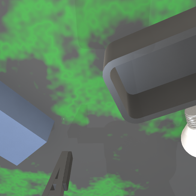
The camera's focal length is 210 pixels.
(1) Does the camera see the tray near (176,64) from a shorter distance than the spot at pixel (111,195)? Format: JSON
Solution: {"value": true}
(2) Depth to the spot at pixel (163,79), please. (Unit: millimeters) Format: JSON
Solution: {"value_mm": 193}
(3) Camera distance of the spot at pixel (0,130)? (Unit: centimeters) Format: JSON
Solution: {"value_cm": 20.0}
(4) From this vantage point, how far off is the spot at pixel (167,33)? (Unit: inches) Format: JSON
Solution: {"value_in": 5.6}
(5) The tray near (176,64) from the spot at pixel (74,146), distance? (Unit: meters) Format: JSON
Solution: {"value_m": 0.144}
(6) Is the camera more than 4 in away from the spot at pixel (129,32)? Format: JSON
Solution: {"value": true}
